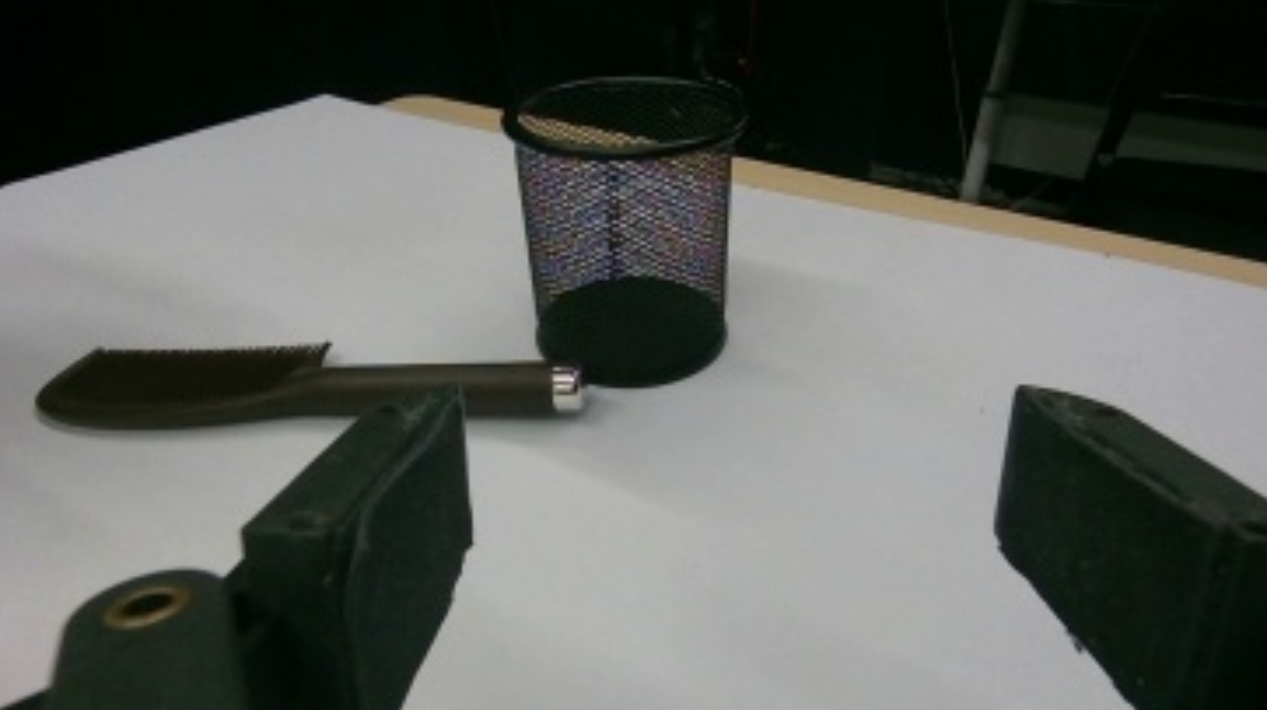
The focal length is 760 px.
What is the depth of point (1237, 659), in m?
0.06
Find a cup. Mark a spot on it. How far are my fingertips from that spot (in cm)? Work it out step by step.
Where the fingertips would meet: pixel (727, 428), depth ≈ 11.2 cm
Cup: pixel (610, 225), depth ≈ 26.3 cm
Ahead = object depth − fingertip depth = 26.3 − 11.2 = 15.1 cm
Right of the fingertips ≈ -2.8 cm
Down from the fingertips ≈ -6.1 cm
Distance = √(ahead² + right² + down²) = √(15.1² + (-2.8)² + (-6.1)²) = 16.5 cm
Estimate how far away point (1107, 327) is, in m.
0.34
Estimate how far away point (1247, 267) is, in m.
0.44
